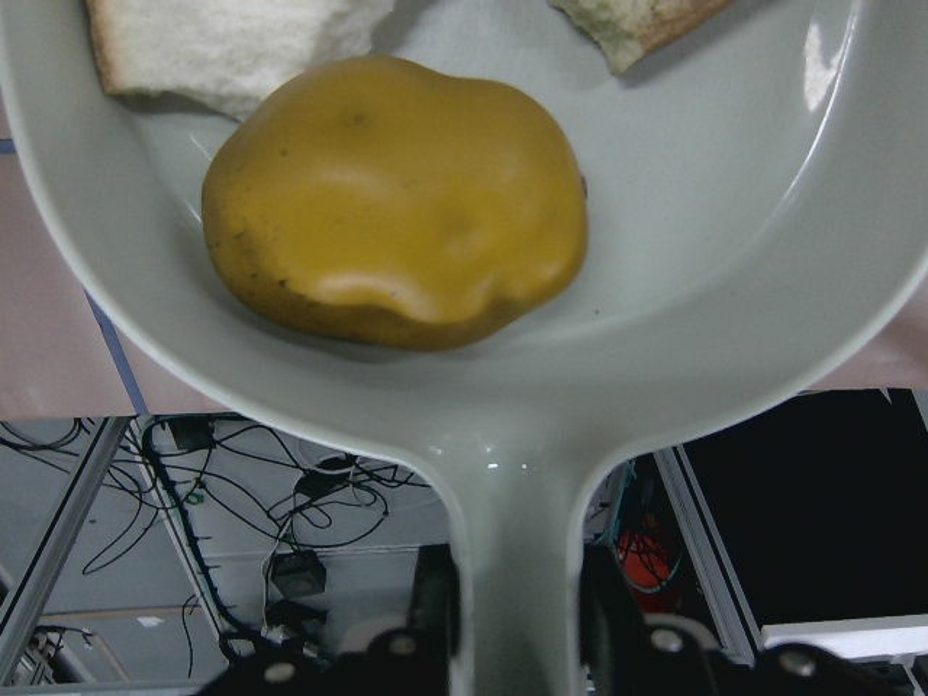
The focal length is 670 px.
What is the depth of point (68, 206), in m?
0.143
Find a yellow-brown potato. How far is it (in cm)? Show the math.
Position in the image: (395, 203)
Endpoints: (208, 174), (586, 231)
Apparent size = √((586 − 208)² + (231 − 174)²) = 382 px
Real size ≈ 8.9 cm
Depth = focal length × real size / apparent size = 670 × 8.9 / 382 = 15.6 cm
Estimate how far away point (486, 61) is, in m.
0.198
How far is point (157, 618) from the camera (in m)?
2.117
